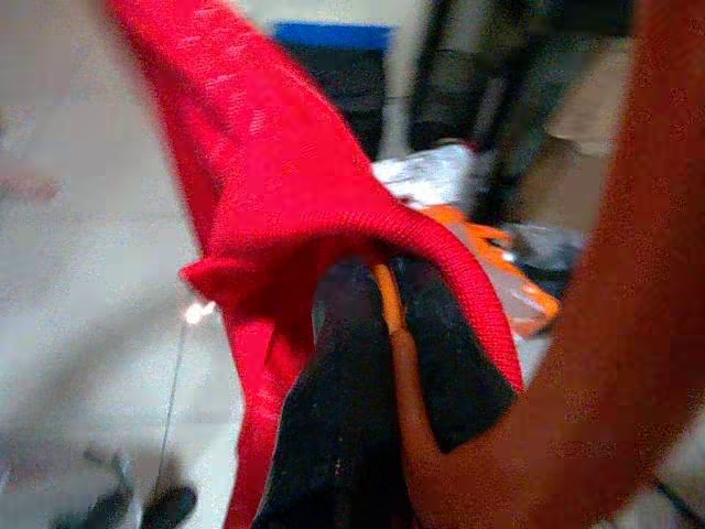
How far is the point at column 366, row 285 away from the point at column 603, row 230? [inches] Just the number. 1.5
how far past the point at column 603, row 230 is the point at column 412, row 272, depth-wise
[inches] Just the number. 1.0
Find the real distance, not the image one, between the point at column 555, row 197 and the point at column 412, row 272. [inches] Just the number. 36.7
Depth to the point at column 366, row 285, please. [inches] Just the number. 3.0
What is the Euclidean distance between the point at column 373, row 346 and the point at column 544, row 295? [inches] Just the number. 29.9
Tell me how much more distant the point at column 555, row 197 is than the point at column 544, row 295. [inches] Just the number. 6.2
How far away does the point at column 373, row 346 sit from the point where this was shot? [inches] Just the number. 2.5
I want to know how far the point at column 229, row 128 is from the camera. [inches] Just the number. 4.9
